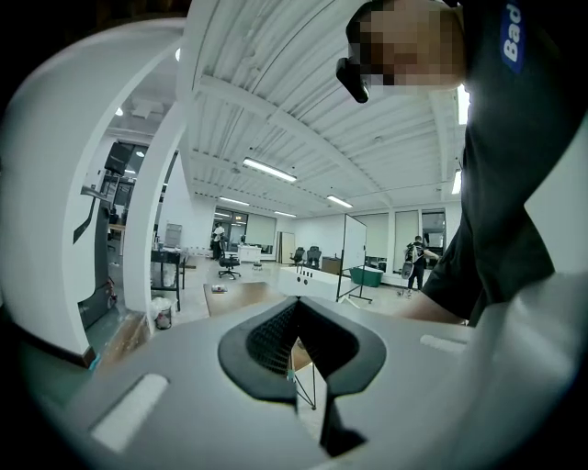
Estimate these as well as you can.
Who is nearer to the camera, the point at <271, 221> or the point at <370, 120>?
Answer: The point at <370, 120>.
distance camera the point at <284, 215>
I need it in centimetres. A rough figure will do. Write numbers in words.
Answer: Five hundred seventy-eight centimetres.
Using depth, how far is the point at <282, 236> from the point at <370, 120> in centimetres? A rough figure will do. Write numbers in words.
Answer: Four hundred ninety-eight centimetres.
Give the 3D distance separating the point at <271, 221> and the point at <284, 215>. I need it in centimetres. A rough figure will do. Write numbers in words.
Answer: Sixty-two centimetres.
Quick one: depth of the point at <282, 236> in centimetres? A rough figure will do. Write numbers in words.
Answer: Five hundred eighty-four centimetres.
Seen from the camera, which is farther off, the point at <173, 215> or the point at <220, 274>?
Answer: The point at <173, 215>.
